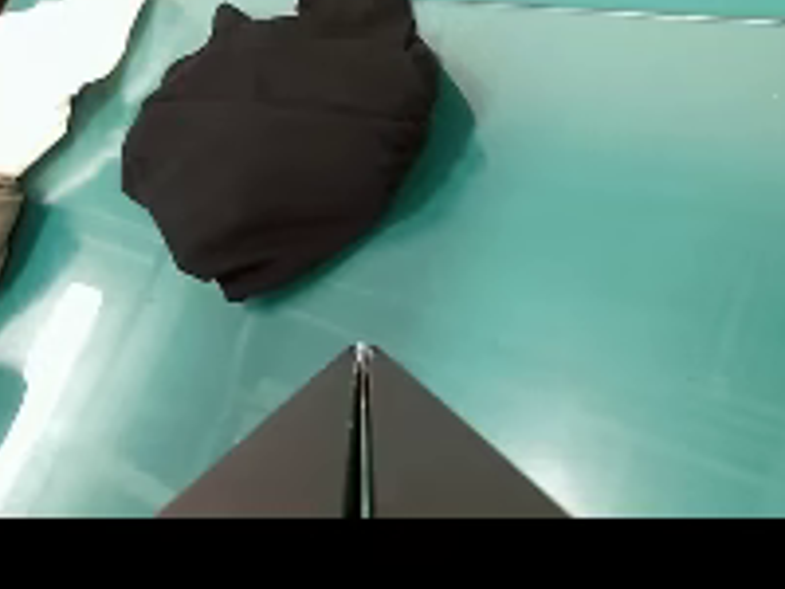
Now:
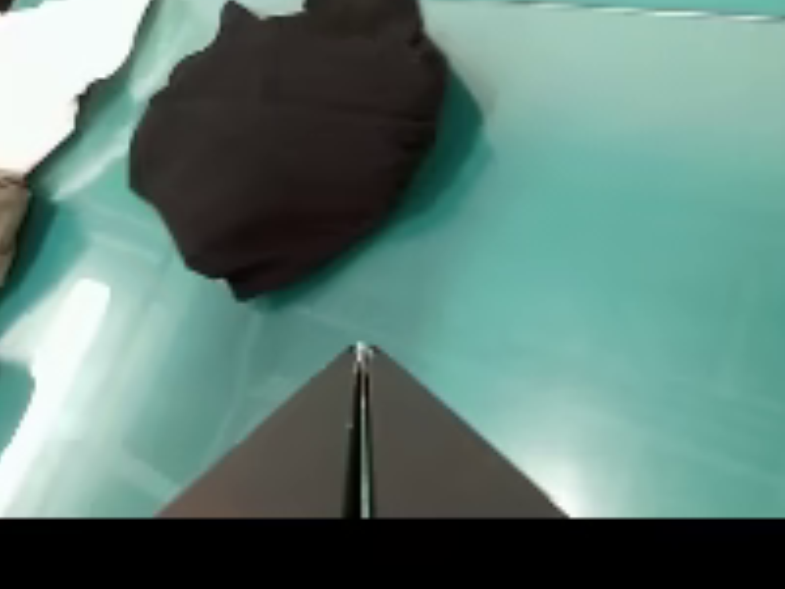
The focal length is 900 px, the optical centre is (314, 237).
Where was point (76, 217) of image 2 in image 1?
[68, 220]
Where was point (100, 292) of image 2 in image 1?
[92, 296]
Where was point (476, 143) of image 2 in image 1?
[469, 143]
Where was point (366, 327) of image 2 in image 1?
[360, 328]
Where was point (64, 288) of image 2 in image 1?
[57, 291]
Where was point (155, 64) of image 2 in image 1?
[147, 68]
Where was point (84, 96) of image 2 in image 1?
[76, 98]
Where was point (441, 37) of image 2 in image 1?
[434, 39]
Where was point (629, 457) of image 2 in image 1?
[623, 458]
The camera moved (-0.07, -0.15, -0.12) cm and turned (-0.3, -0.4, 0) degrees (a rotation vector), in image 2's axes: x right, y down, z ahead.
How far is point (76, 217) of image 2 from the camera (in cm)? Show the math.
Match in image 1: (68, 220)
Lens distortion: small
With the camera's turn undone = (68, 220) rotated by (0.3, 0.4, 0) degrees = (75, 215)
Disparity in y = 215 - 217 = -2 px, too small to triangulate
Depth by eye: about 77.5 cm
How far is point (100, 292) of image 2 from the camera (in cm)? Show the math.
Match in image 1: (92, 296)
Lens distortion: small
With the camera's turn undone = (92, 296) rotated by (0.3, 0.4, 0) degrees = (99, 291)
Disparity in x = 99 - 100 = -1 px, too small to triangulate
Depth by eye: about 72.0 cm
